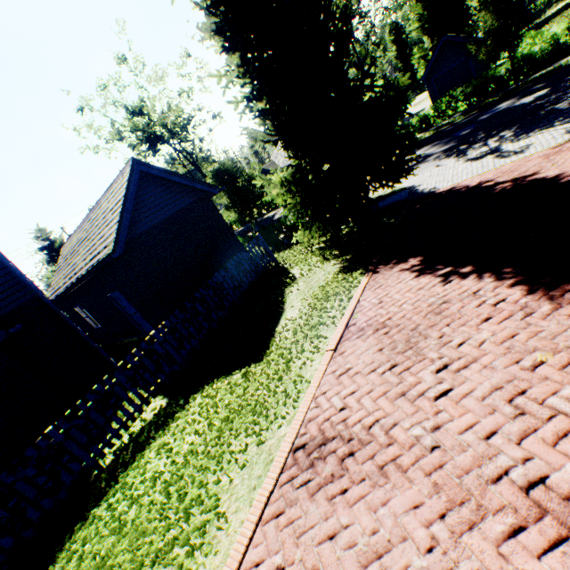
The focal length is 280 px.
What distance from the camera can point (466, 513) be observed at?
2457mm

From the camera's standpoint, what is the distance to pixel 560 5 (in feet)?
140

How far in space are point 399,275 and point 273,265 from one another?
5.52m

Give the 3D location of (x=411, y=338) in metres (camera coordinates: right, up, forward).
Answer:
(2.05, -0.88, 4.63)

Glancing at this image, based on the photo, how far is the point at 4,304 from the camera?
24.6ft

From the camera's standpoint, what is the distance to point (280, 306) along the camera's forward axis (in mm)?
8719

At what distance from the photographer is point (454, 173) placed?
1240 centimetres

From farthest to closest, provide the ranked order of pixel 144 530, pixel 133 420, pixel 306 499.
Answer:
pixel 133 420 > pixel 144 530 > pixel 306 499

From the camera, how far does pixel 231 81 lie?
1003 cm

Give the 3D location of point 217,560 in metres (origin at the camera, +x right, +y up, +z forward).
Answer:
(-0.76, -3.13, 3.23)

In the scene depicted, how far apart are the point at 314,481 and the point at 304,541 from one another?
0.58 m

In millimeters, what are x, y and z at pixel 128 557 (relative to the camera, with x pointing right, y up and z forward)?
(-2037, -3547, 3715)

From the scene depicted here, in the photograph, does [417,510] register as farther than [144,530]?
No

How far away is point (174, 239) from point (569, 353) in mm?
11592

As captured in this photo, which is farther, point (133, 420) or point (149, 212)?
point (149, 212)

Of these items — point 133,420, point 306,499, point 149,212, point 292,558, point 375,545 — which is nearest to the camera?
point 375,545

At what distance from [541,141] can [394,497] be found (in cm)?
1334

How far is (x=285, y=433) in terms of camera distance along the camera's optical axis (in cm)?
430

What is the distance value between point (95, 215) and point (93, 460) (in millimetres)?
10513

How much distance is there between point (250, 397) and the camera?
5465 mm

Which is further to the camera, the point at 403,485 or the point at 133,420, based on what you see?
the point at 133,420

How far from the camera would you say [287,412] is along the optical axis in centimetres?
461

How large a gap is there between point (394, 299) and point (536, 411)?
3.25 m
